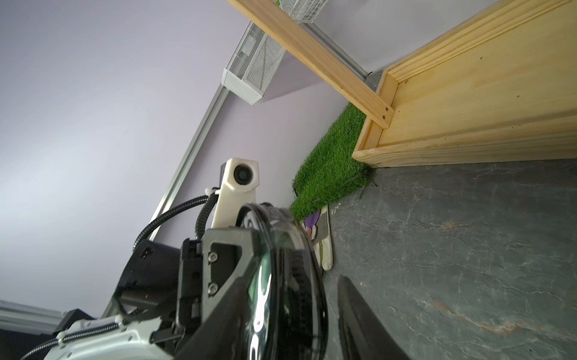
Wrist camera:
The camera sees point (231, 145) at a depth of 24.7 inches.
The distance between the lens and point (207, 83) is 23.1 inches.
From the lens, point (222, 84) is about 22.3 inches away.
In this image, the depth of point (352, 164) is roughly 18.5 inches.
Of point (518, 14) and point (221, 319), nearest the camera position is point (221, 319).
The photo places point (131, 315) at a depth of 7.0 inches.
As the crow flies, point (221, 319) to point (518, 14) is 20.3 inches.
